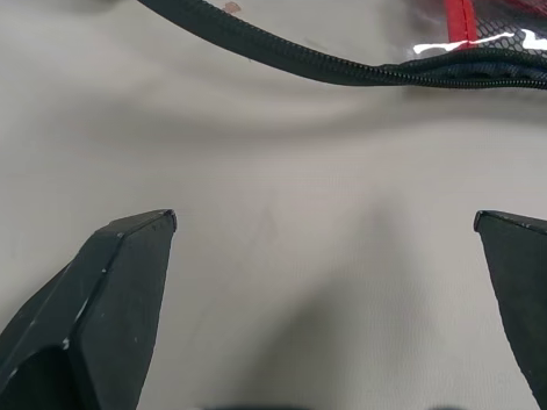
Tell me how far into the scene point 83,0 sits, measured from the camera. Estimated at 17.2 centimetres.
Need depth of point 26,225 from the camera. I'd estimate 13.1 centimetres.
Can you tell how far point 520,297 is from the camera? Roughly 8.4 centimetres from the viewpoint.
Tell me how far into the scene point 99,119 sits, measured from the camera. Estimated at 14.8 centimetres.
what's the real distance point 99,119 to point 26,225 Close to 4.0 centimetres.
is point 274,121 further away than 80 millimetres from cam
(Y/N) Y
